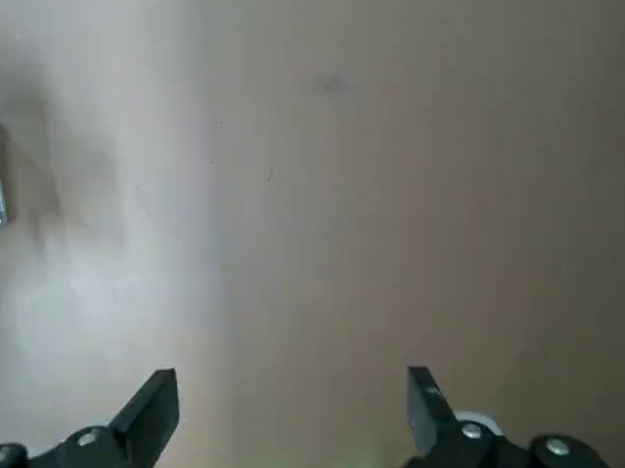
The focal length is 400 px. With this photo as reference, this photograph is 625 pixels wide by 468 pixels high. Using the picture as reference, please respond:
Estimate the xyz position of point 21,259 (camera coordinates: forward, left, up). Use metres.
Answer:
(0.603, 0.442, -0.038)

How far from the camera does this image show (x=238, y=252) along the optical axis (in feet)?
1.93

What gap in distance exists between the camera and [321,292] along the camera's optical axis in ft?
1.96

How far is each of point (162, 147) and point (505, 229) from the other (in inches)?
20.00

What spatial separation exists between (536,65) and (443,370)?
0.46 meters

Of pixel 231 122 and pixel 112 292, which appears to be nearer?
pixel 231 122

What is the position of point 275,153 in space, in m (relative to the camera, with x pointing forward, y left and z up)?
(0.560, 0.052, 0.113)

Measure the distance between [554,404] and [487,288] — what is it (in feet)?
0.74

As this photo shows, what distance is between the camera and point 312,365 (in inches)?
24.41

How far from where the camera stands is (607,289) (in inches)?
22.85

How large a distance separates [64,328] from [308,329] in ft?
1.26

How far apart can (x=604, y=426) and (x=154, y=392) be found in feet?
2.50

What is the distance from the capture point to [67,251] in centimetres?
59.8

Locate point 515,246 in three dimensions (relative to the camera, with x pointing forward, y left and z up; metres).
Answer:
(0.573, -0.296, -0.019)

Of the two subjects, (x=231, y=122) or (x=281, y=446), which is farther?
(x=281, y=446)

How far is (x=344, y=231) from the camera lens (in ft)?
1.89

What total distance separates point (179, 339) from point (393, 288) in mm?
340

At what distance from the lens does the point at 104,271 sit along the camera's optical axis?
602 millimetres

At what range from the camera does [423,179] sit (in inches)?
22.03

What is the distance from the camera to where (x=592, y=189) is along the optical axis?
55.4 centimetres
